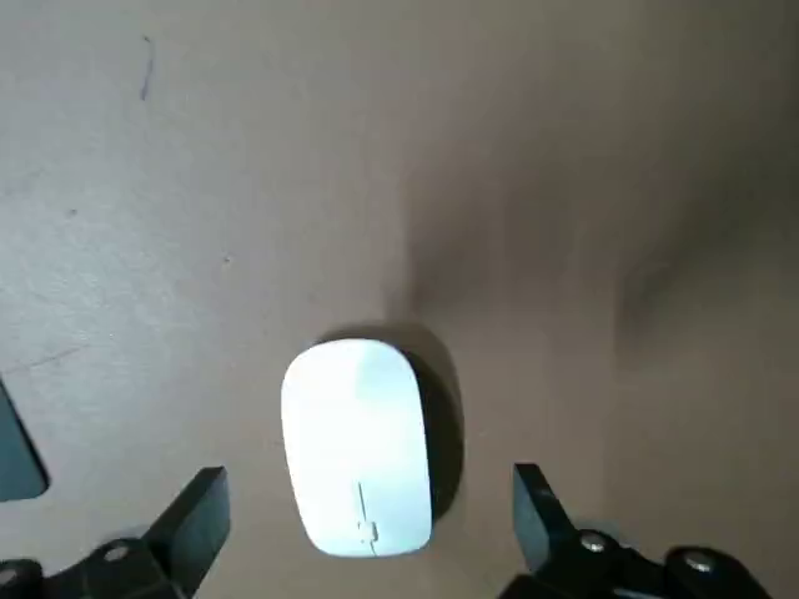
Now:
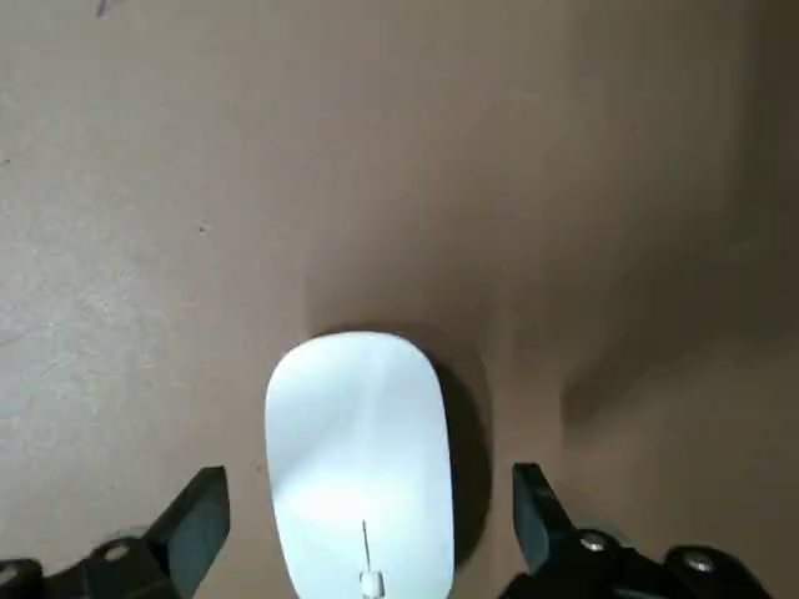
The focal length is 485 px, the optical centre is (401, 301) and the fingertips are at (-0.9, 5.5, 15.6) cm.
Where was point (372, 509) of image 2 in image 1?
[365, 475]
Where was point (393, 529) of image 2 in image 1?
[383, 492]
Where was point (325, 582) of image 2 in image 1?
[330, 529]
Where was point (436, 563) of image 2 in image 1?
[417, 518]
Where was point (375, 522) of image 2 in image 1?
[368, 485]
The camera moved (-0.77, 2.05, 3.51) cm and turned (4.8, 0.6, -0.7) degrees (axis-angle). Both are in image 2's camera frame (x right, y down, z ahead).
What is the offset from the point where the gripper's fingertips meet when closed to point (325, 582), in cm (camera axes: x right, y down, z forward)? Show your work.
Match in image 1: (330, 529)
Lens distortion: small
Without the rotation = (330, 529) rotated by (-4.8, -0.6, 0.7) degrees = (318, 580)
Disparity in x = 318 - 325 = -7 px, too small to triangulate
Depth ~ 16.4 cm
Right of the camera = (x - centre x) * depth / focal length = (325 - 401) * 16.4 / 485 = -2.6 cm
Down from the camera = (y - centre y) * depth / focal length = (582 - 301) * 16.4 / 485 = 9.5 cm
Offset = (right, down, depth) - fingertips = (-2.6, 9.5, 16.4) - (-0.9, 5.5, 15.6) = (-1.7, 4.0, 0.8) cm
Would the fingertips close on that exact spot? no
